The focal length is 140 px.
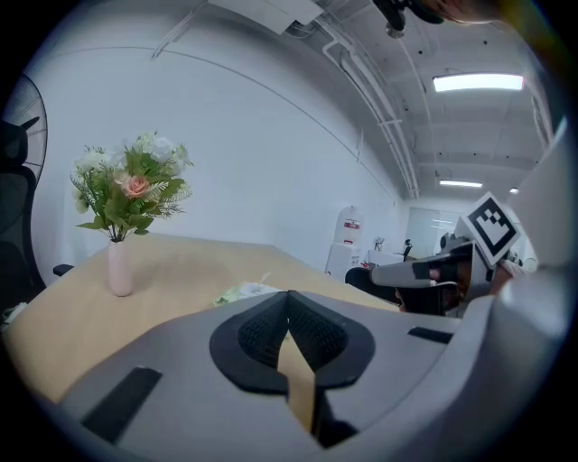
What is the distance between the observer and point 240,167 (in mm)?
908

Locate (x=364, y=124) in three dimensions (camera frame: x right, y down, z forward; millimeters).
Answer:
(1371, -1836, 1886)

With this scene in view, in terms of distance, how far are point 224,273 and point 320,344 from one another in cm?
46.6

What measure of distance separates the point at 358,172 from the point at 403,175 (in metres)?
2.04

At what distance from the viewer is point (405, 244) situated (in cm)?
288.2

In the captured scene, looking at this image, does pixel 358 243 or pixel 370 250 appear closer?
pixel 358 243

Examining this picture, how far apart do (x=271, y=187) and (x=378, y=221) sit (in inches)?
99.52

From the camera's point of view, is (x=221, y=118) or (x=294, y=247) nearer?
(x=221, y=118)

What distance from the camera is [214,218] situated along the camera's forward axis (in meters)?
0.85

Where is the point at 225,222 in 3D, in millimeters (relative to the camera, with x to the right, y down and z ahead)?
(-433, -38, 902)

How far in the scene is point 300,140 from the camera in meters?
1.17

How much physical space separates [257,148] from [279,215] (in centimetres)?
57.1

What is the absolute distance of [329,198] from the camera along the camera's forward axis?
4.958 ft

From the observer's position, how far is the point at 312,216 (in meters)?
1.39

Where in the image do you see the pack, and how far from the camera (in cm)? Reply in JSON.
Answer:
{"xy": [242, 292], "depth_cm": 25.8}

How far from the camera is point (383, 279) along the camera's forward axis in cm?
14.2

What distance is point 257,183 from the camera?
1006mm

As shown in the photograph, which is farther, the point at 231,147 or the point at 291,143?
the point at 291,143
